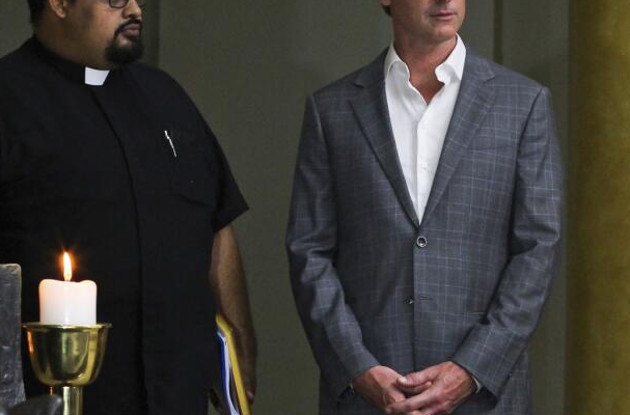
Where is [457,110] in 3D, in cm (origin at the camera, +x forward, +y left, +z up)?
(707, -32, 22)

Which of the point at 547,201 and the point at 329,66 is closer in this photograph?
the point at 547,201

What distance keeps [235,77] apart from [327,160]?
1048 cm

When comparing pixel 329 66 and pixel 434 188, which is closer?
pixel 434 188

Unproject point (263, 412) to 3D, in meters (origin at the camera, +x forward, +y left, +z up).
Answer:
(17.92, 0.29, -1.16)

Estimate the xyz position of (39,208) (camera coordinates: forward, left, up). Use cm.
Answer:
(669, 58, 0)

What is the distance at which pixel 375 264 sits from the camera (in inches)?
277

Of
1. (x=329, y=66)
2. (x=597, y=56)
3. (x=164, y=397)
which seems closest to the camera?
(x=164, y=397)

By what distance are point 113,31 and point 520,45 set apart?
11.1 m

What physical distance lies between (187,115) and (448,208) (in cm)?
67

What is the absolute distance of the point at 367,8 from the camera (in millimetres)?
17478

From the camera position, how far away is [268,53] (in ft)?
58.1

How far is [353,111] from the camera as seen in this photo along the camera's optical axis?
7.28 meters

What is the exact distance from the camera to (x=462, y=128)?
7028 millimetres

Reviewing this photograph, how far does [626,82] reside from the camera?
10526 millimetres

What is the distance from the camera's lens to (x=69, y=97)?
688 centimetres

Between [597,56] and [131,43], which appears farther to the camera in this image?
[597,56]

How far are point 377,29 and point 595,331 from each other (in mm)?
6919

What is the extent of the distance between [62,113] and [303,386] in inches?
439

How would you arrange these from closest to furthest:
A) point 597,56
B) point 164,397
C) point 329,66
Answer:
point 164,397, point 597,56, point 329,66

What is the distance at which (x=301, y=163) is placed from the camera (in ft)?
24.2

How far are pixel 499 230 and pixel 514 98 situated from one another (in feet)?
1.03

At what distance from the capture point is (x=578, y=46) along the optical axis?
35.7ft
